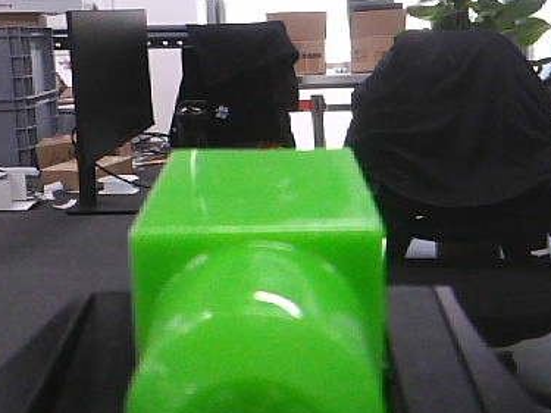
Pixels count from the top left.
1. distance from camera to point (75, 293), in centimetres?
110.3 cm
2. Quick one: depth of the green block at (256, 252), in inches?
3.6 in
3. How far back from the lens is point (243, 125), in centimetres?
236.6 cm
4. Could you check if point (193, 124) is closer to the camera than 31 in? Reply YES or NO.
NO
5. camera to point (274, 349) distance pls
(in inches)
3.1 in
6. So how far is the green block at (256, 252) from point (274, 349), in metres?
0.016 m
